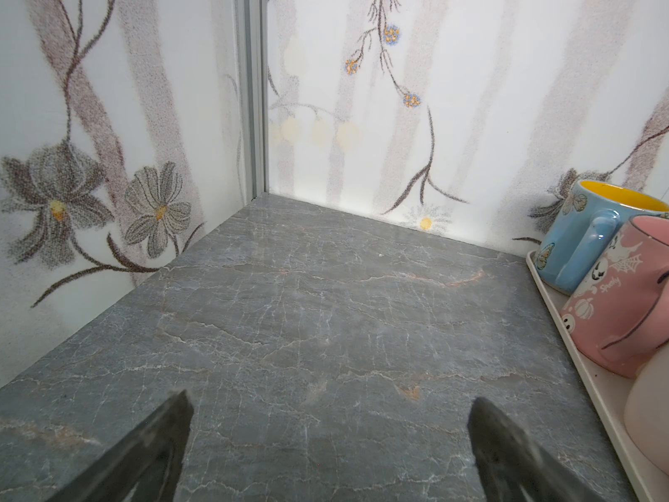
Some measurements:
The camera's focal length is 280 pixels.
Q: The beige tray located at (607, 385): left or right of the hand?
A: right
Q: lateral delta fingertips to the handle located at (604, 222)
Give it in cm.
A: right: 28.0cm
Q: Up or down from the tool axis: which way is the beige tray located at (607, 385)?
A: down
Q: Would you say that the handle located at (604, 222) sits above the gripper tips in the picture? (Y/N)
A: Y
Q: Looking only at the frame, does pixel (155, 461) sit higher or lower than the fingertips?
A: lower
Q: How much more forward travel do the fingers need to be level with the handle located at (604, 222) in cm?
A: 19.7cm
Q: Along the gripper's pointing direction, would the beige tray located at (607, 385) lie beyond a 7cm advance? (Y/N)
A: Y
